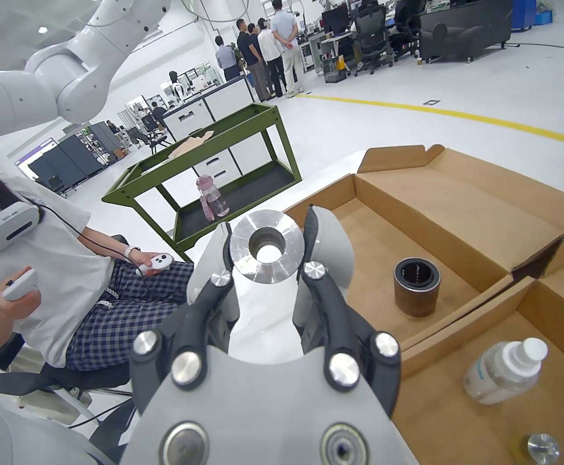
<question>Distance of point (x=469, y=10) from the lens? (in meters) Tell me briefly.</question>
<answer>The distance between the lens and point (x=469, y=10) is 2.18 m.</answer>
<question>how far apart point (x=420, y=12) and the dark cylindrical sleeve near (x=417, y=286)
(in meters) Answer in a sentence.</question>
<answer>The estimated distance from the dark cylindrical sleeve near (x=417, y=286) to point (x=420, y=12) is 4.52 m.</answer>
<question>is point (x=209, y=130) further away than 0.6 m from cam
(yes/no)</question>
<answer>yes</answer>
<question>Kindly provide the distance between point (x=209, y=130) and point (x=393, y=77). (in meters) Tell me briefly.</question>
<answer>The straight-line distance between point (x=209, y=130) and point (x=393, y=77) is 3.27 m.</answer>
<question>Depth-wise, which is further back, point (x=443, y=49) or the dark cylindrical sleeve near (x=417, y=286)? Answer in a sentence.</question>
<answer>Seen from the camera, of point (x=443, y=49) and the dark cylindrical sleeve near (x=417, y=286) the further one is point (x=443, y=49).</answer>
